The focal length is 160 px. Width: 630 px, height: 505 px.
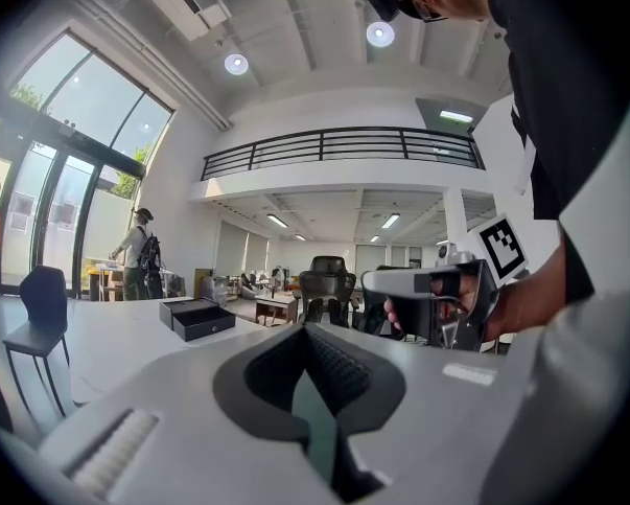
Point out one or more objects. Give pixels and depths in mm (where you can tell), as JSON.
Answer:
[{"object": "table", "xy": [110, 343]}, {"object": "box", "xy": [197, 317], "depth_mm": 634}]

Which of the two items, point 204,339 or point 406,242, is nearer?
point 204,339

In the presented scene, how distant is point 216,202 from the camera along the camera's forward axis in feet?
13.41

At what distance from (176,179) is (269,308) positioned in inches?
149.04

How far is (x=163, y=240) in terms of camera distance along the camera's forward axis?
2738mm

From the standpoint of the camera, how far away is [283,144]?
2990 millimetres

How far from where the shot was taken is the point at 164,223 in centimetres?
272.4

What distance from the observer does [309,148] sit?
2897mm

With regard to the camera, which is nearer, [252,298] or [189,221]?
[189,221]

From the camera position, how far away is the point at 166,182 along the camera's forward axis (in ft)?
8.50

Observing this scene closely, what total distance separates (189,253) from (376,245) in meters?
7.02

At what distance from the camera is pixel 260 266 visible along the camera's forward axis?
6822 millimetres

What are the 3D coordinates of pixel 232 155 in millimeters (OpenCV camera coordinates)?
(-2060, -2458, 3287)

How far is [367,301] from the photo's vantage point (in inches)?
59.94

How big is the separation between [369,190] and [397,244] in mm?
4706

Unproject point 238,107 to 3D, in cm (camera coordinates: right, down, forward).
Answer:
(-222.9, -437.0, 336.7)

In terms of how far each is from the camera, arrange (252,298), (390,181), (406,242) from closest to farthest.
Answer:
(390,181) → (252,298) → (406,242)

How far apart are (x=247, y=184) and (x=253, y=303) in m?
3.83
